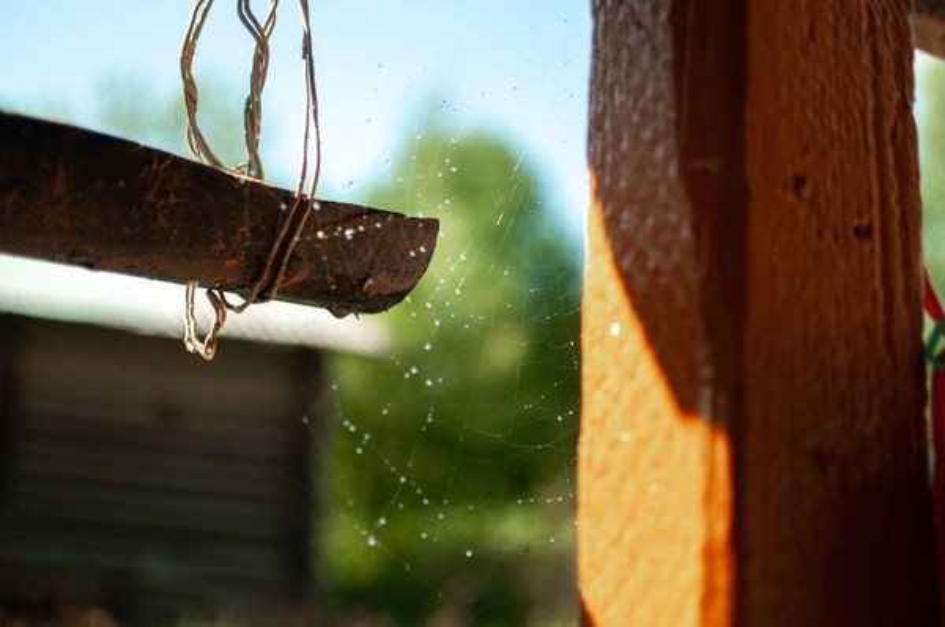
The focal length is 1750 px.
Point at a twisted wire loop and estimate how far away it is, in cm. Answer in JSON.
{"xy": [192, 323], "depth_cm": 69.0}
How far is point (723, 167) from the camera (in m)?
0.540
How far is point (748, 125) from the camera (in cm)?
54.3
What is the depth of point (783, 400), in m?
0.534
